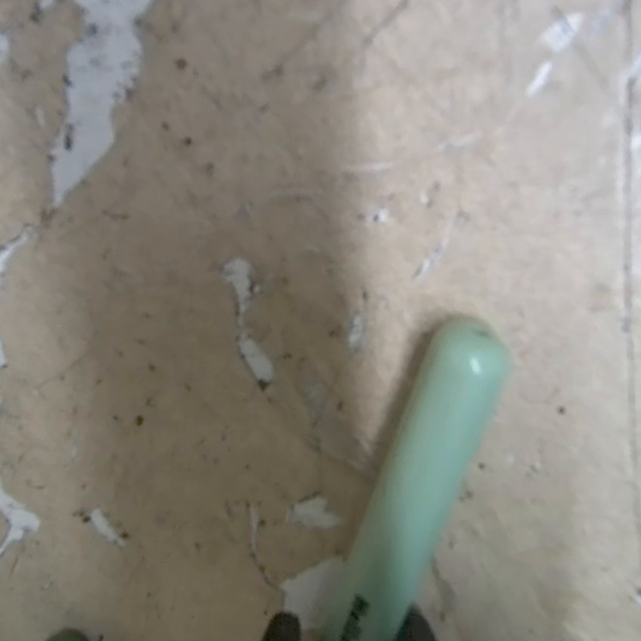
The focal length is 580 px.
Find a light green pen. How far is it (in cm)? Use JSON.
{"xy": [466, 361], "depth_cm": 7.3}
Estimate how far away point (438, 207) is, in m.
0.073
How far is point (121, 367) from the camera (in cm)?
9.1
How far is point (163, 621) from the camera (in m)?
0.109
